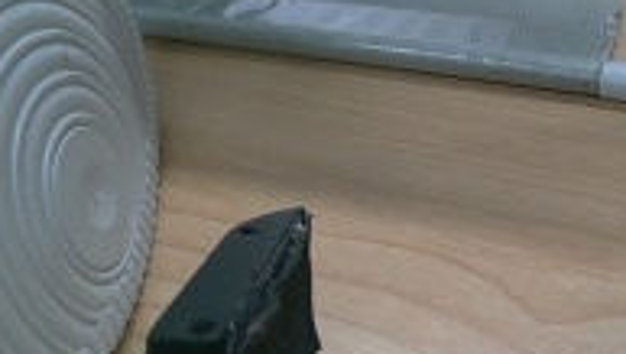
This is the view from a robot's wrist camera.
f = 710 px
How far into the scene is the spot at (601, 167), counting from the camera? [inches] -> 7.4 inches
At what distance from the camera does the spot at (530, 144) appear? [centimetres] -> 19.9 centimetres
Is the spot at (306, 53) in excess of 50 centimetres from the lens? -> no
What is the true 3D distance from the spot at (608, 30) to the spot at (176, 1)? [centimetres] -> 15.8 centimetres
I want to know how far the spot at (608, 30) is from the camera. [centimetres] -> 21.6 centimetres
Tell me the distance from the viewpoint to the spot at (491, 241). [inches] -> 7.1 inches
